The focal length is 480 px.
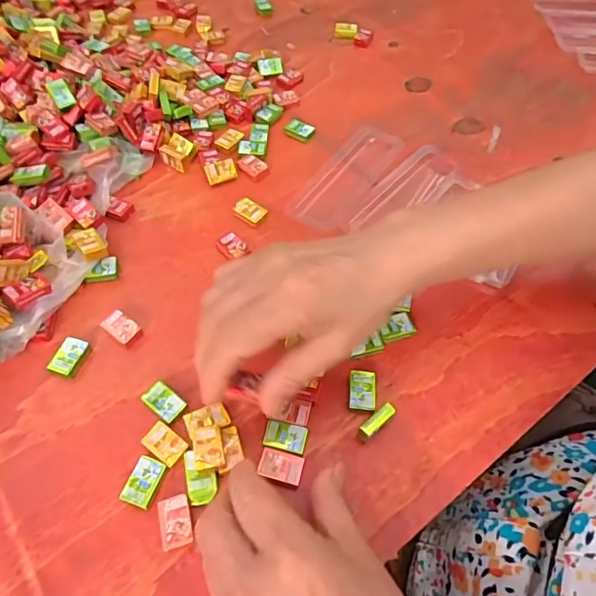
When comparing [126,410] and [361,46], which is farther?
[361,46]

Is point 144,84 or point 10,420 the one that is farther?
point 144,84

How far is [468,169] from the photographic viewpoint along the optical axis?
1.388 ft

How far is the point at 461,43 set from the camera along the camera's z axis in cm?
55.0

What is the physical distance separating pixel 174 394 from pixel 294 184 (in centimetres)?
21.1

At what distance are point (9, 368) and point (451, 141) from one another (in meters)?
0.413

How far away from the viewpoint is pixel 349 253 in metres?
0.254

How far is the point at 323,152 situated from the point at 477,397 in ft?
0.839

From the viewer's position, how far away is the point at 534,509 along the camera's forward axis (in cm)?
30.1

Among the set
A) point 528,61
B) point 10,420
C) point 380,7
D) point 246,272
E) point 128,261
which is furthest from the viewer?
point 380,7

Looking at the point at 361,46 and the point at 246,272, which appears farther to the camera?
the point at 361,46

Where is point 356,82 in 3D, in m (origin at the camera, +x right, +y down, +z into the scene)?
(0.061, -0.228, 0.504)

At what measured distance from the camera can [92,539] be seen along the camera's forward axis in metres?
0.261

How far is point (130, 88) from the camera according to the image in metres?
0.448

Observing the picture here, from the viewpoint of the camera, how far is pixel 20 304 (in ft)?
1.022

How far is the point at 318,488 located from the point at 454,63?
48.4 centimetres

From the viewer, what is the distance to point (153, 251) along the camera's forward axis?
0.375 metres

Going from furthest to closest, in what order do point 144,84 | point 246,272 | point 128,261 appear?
1. point 144,84
2. point 128,261
3. point 246,272

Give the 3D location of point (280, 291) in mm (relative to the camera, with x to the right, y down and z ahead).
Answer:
(-9, -3, 236)

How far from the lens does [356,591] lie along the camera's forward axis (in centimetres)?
19.2

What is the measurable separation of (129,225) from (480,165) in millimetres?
309

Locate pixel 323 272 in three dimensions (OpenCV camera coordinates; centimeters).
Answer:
(1.3, -1.3, 24.3)

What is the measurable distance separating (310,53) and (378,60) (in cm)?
7.6
